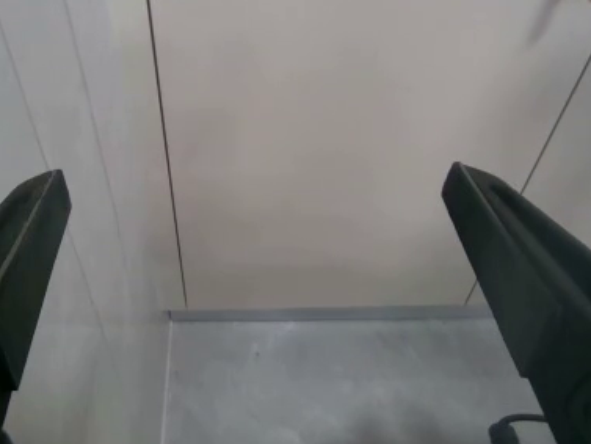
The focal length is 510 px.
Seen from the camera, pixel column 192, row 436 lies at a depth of 69.6 cm.
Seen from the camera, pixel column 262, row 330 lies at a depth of 81.2 cm.
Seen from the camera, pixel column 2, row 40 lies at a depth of 18.6 cm.
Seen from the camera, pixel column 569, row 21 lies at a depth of 46.9 cm.
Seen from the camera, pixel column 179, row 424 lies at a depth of 70.3 cm.
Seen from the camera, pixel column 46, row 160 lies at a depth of 24.2 cm.
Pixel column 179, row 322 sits 79.2 cm from the camera.
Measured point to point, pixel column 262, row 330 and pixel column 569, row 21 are 56.3 cm apart.
